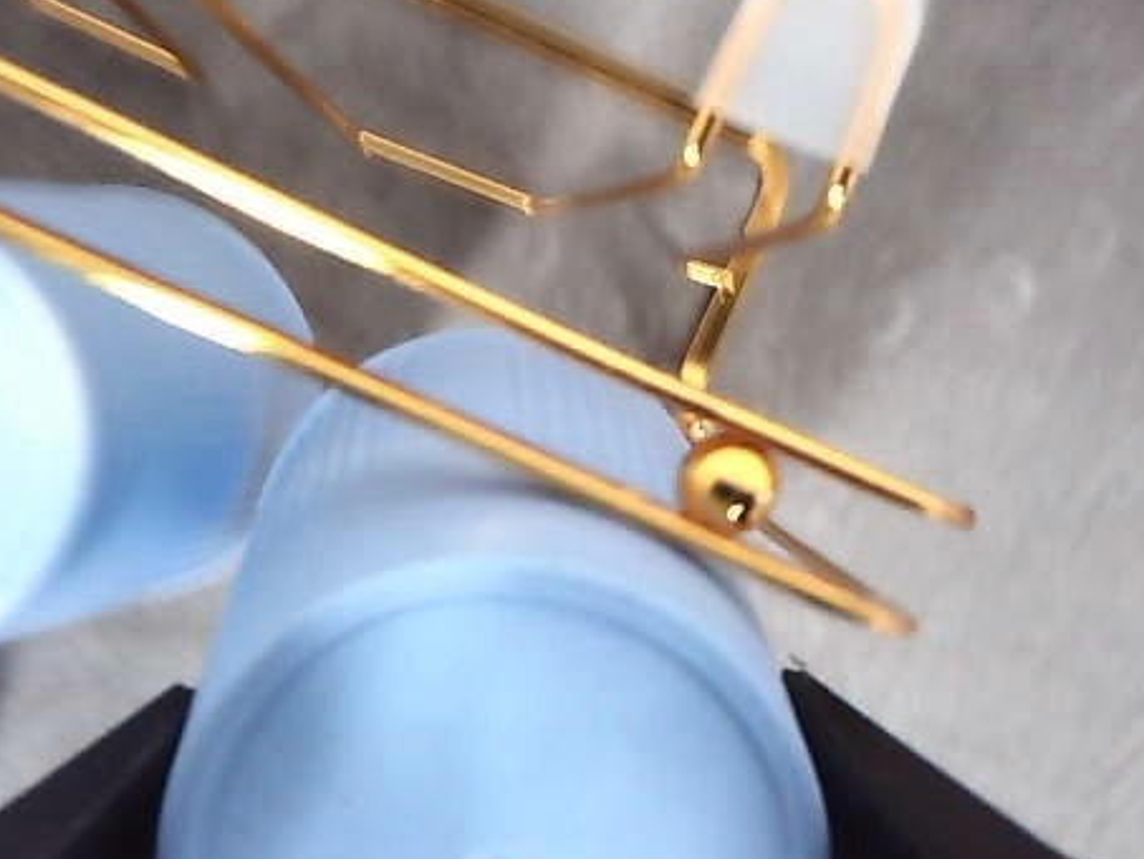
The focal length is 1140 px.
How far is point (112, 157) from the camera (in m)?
0.265
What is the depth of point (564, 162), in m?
0.261
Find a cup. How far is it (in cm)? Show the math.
Pixel: (496, 804)
Edges: (190, 725), (794, 725)
Apparent span = 794 − 190 = 604 px
Actual span ≈ 4.9 cm
Distance = focal length × actual span / apparent span = 1140 × 4.9 / 604 = 9.2 cm
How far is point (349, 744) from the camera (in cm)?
9.2
